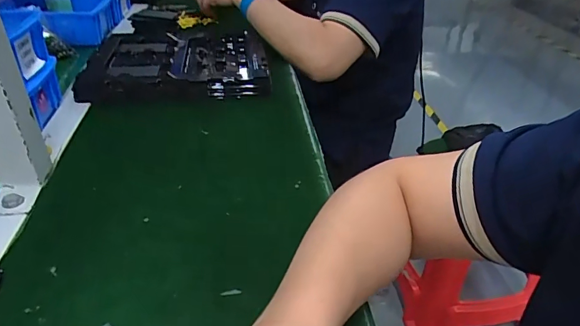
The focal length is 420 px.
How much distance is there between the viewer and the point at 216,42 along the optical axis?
72.6 cm

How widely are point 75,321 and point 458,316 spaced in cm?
95.2

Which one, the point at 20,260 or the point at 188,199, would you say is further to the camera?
the point at 188,199

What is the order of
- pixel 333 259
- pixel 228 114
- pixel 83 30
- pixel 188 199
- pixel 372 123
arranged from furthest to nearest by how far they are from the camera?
pixel 372 123 → pixel 83 30 → pixel 228 114 → pixel 188 199 → pixel 333 259

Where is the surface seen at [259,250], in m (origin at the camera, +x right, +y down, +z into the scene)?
(-0.027, 0.077, 0.375)

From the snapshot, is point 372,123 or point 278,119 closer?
point 278,119

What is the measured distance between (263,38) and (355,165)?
1.290ft

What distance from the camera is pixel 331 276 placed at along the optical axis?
0.264m

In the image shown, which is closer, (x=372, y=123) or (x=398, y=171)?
(x=398, y=171)

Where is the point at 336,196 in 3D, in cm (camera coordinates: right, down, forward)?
(3.8, 2.8, 35.2)

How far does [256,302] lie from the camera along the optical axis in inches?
13.14

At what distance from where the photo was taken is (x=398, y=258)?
315 mm

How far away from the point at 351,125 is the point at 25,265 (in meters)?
0.666

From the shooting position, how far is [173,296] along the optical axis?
0.335m

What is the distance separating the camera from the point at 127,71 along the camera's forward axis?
2.022 ft

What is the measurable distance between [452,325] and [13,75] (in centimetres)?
105.2

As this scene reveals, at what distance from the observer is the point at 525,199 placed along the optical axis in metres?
0.265

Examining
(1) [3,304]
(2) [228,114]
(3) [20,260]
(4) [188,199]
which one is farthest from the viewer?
(2) [228,114]

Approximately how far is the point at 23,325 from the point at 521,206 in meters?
0.356

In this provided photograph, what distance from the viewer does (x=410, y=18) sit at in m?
0.791

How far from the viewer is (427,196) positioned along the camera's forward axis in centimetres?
34.0

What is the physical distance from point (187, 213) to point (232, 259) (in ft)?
0.250

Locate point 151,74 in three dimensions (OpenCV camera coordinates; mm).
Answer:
(-199, -128, 609)
